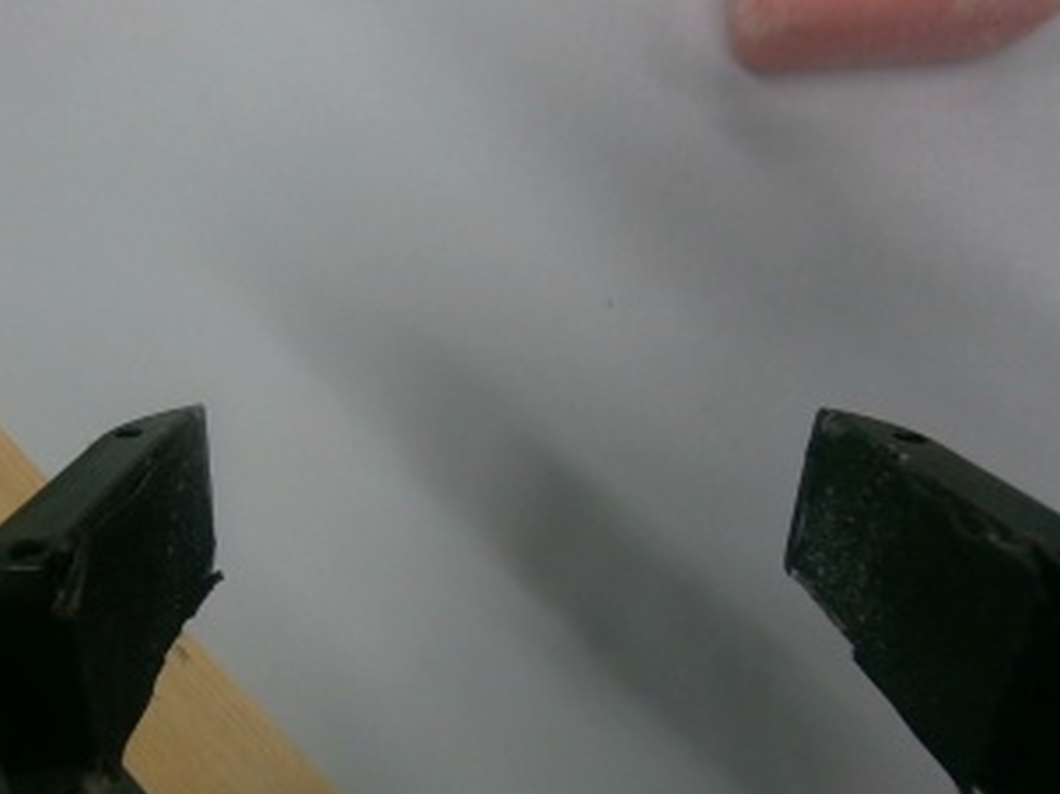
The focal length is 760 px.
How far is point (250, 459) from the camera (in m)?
0.170
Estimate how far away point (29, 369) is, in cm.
18.2
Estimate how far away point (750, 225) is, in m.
0.152
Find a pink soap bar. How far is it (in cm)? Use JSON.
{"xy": [788, 36], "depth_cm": 13.3}
